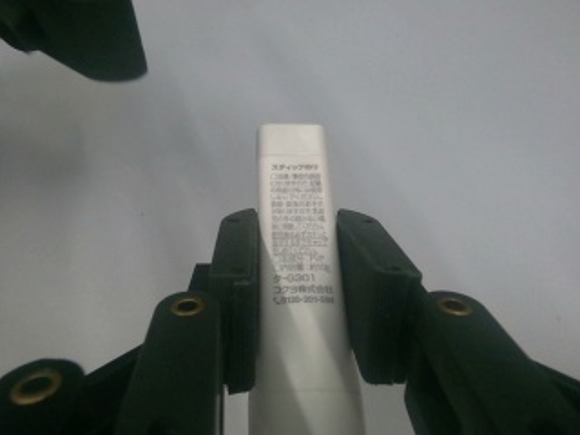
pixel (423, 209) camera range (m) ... 0.227
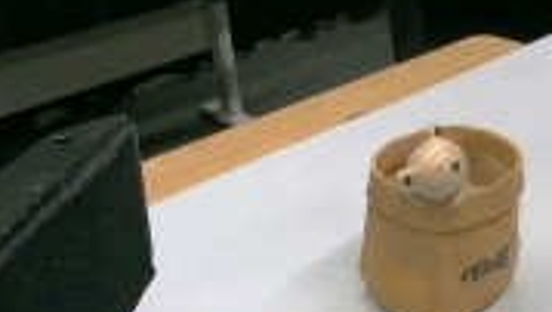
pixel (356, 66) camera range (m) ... 2.393
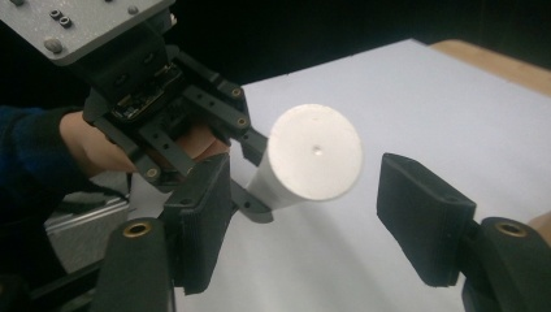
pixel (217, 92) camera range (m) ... 0.183
